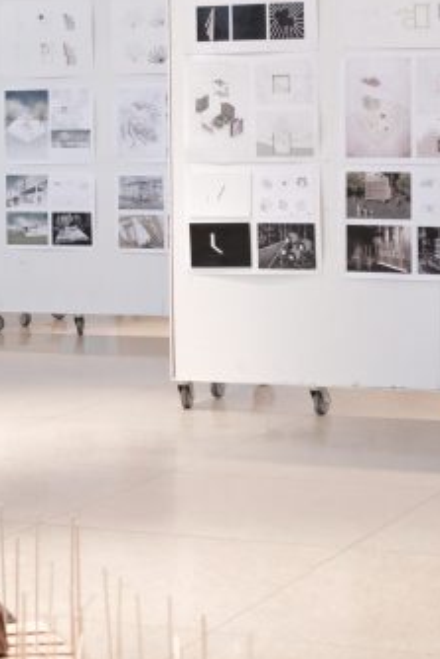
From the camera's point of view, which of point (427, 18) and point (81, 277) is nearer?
point (427, 18)

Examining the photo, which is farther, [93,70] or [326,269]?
[93,70]

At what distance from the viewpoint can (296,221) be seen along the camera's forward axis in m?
8.69

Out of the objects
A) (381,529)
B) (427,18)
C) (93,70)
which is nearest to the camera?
(381,529)

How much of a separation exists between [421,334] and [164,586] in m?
3.12

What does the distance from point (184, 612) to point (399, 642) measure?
0.67m

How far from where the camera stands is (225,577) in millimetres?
5834

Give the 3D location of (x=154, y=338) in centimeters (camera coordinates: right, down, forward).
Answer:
(-44, 6, 1277)

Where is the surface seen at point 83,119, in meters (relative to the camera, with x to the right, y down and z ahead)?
(-0.88, -1.37, 12.27)

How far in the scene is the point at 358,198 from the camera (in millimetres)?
8588

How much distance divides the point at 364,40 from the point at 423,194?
74cm

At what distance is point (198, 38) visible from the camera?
28.7ft

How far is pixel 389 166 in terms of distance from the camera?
28.0 ft

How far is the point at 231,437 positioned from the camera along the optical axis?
28.1 ft

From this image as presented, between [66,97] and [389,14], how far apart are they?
418 centimetres

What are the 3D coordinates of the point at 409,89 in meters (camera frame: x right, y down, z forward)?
(0.85, -1.07, 8.46)

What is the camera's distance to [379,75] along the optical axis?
8.50 metres

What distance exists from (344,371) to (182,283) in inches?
34.8

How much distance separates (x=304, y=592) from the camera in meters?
5.63

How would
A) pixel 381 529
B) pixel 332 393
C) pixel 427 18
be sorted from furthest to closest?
1. pixel 332 393
2. pixel 427 18
3. pixel 381 529

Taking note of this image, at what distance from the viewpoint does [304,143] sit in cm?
865

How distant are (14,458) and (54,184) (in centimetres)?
476

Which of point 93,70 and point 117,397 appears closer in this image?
point 117,397
